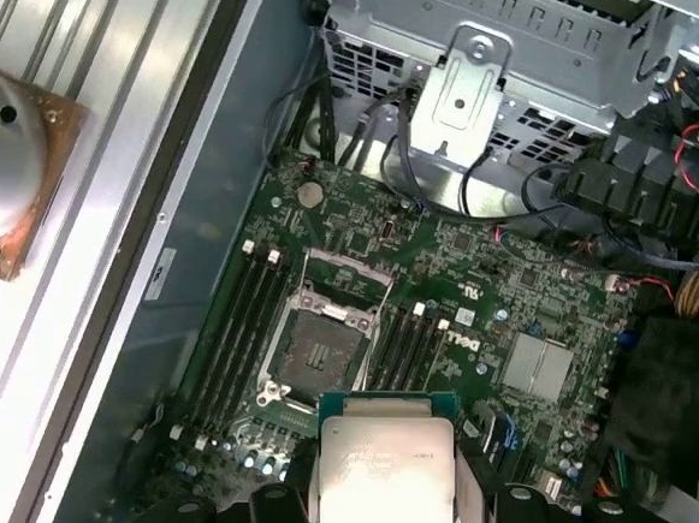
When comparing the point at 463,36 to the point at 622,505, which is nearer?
the point at 622,505

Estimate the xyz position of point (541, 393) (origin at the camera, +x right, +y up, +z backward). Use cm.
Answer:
(14.5, -10.0, -35.3)

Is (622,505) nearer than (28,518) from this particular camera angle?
Yes

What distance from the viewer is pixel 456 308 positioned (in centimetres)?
36.9

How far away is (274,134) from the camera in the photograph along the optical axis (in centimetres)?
37.1

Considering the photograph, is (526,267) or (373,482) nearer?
(373,482)

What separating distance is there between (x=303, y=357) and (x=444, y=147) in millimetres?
186

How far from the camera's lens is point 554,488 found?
345mm

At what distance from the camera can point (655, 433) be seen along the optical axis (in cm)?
28.8

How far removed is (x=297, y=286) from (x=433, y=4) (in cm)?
21.6

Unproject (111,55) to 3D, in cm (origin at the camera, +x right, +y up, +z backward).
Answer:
(-20.2, 17.4, -40.6)

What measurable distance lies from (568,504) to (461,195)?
253 mm

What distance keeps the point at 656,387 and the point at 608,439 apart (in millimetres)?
57

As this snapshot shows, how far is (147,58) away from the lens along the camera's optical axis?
0.41 m

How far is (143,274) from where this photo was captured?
8.77 inches

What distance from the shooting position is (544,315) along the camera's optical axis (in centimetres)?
36.7

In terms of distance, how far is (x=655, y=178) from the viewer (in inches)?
11.62

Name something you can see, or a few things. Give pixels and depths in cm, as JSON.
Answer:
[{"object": "empty black-and-metal motherboard socket", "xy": [320, 354], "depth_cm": 36.7}]
